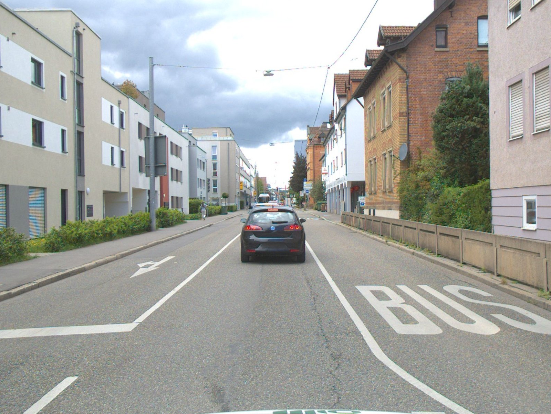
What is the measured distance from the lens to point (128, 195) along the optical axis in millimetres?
44529

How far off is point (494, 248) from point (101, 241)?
15.5 m

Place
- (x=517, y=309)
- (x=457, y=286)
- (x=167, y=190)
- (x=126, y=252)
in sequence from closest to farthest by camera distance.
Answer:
1. (x=517, y=309)
2. (x=457, y=286)
3. (x=126, y=252)
4. (x=167, y=190)

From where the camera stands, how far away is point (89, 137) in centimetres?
3527

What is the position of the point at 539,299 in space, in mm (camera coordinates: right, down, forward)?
(4163, 1397, 8690)

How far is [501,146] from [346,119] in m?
34.6

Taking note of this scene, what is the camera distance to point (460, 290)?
396 inches

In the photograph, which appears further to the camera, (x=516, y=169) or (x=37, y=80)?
(x=37, y=80)

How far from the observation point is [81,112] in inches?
1354

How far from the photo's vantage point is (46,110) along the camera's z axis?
28.9 m

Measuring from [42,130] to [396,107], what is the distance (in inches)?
712

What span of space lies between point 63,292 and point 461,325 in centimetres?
744

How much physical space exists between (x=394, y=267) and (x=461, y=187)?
7.54 m

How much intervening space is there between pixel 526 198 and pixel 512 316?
6.89 metres

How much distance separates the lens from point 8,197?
81.6 ft

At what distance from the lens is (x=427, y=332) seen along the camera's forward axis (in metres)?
6.88

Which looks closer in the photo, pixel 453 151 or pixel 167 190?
pixel 453 151

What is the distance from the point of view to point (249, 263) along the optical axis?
14371 mm

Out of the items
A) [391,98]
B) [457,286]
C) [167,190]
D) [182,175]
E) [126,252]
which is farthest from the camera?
[182,175]

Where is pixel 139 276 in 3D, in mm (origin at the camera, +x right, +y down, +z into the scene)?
(-3093, 1498, 12756)

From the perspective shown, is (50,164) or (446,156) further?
(50,164)

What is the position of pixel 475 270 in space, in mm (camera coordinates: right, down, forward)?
(4281, 1300, 11801)

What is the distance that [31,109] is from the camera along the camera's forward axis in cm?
2714
